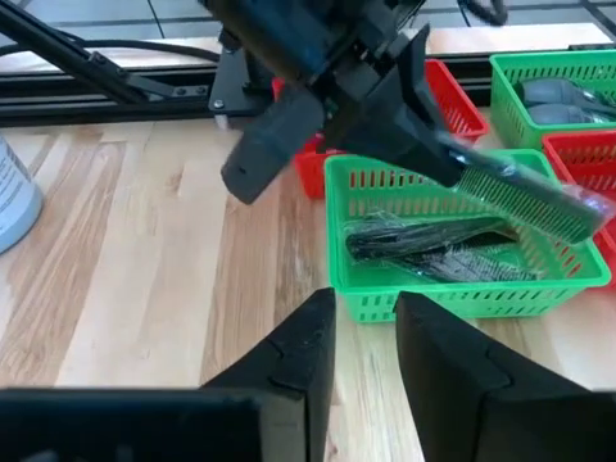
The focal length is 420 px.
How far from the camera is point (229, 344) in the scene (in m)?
0.27

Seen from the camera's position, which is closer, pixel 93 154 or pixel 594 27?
pixel 93 154

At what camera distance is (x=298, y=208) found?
341 mm

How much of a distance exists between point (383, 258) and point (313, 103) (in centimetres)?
15.1

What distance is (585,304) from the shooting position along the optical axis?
0.27 meters

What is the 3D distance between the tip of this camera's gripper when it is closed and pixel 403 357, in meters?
0.02

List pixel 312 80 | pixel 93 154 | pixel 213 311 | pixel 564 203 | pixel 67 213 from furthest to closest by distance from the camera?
pixel 93 154, pixel 67 213, pixel 213 311, pixel 564 203, pixel 312 80

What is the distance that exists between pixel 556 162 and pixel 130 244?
12.35 inches

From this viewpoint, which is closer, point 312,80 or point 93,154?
point 312,80

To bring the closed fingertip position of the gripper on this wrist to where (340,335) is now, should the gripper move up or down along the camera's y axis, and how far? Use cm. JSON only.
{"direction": "down", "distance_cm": 4.8}

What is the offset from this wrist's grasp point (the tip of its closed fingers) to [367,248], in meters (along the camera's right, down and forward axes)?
(0.026, -0.007, 0.180)

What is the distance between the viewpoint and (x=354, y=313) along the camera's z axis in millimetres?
254

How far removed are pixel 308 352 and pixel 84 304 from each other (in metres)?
0.27

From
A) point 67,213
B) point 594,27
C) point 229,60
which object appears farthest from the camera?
point 594,27

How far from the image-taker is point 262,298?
0.29 meters

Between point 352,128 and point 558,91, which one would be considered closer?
point 352,128

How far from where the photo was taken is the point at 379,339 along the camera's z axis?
0.861 ft

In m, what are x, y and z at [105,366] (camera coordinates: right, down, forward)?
(-0.124, 0.084, 0.261)

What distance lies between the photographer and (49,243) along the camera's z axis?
0.33m

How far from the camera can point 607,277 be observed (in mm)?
214

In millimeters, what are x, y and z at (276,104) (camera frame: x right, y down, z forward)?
(-12, -50, 165)

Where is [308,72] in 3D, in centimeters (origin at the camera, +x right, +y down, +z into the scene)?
(0.0, -6.7, 17.5)

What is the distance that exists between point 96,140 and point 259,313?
262mm

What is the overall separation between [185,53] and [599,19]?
3.06 meters

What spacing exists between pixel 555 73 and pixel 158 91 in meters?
0.38

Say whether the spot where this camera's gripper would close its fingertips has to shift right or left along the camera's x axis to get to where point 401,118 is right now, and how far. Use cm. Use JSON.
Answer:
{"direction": "right", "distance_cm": 3.1}

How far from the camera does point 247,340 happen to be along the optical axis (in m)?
0.27
